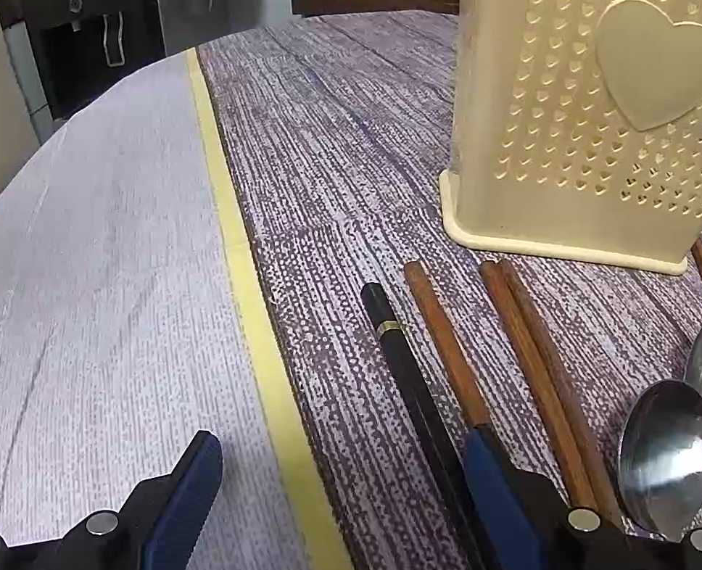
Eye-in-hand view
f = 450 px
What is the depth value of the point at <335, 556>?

10.1 cm

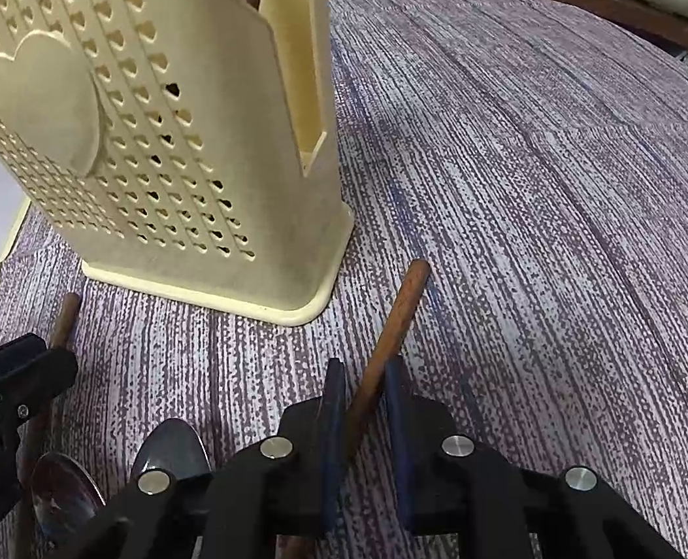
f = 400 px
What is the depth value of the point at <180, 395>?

13.2 cm

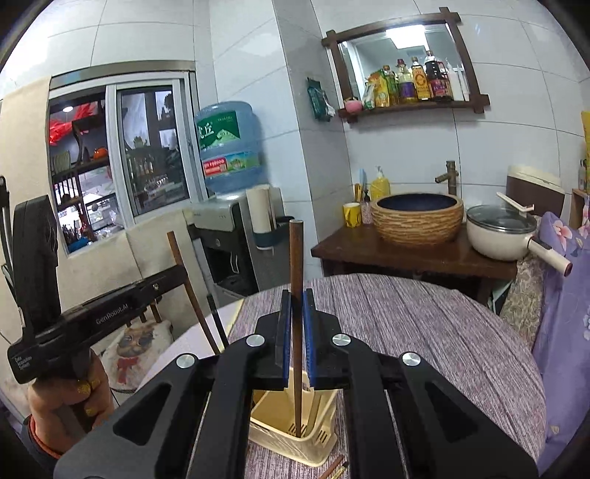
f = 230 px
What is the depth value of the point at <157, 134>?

86.8 cm

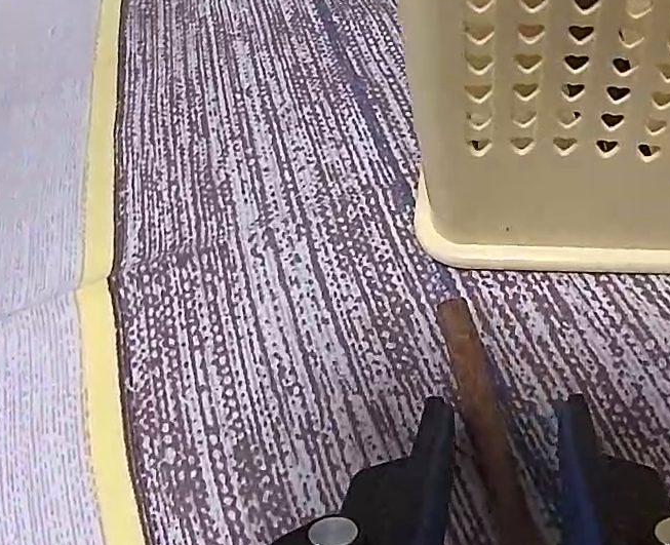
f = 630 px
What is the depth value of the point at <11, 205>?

19.7 cm

